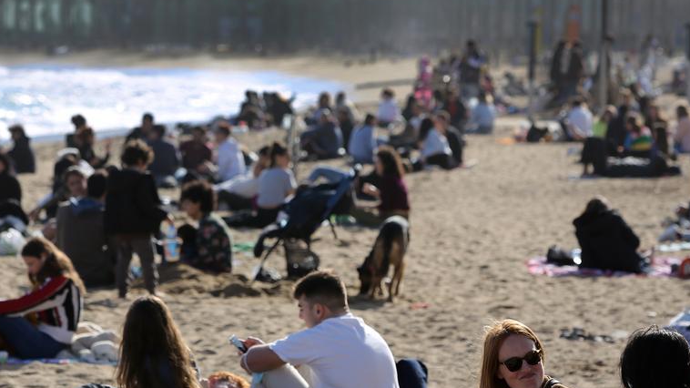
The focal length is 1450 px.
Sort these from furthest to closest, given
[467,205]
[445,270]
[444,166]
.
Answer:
[444,166] > [467,205] > [445,270]

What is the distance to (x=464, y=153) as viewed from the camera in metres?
25.1

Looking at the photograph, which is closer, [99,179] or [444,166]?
[99,179]

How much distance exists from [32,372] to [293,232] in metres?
4.01

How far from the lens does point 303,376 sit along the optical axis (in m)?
6.65

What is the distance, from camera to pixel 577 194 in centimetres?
1876

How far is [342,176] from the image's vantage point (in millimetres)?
13565

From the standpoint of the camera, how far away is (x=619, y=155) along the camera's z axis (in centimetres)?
2151

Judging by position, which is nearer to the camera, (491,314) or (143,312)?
(143,312)

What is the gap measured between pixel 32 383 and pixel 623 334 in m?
4.11

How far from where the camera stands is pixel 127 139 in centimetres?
1649

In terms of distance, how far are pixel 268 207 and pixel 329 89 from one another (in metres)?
55.8

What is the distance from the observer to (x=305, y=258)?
12.3m

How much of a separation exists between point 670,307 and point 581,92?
2217 cm

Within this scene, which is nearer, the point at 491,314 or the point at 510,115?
the point at 491,314

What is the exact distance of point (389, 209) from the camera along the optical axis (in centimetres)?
1326

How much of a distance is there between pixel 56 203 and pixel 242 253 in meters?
2.49

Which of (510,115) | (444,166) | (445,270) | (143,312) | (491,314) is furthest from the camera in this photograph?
(510,115)

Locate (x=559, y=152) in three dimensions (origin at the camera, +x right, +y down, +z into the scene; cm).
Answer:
(363, -70, 2468)

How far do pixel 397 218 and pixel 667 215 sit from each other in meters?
5.87

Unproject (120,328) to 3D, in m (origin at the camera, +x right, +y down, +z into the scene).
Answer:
(-1.60, 0.96, 10.25)

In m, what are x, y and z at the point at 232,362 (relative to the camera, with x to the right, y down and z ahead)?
(-0.71, 1.07, 9.14)

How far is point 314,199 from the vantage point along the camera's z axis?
1233 cm
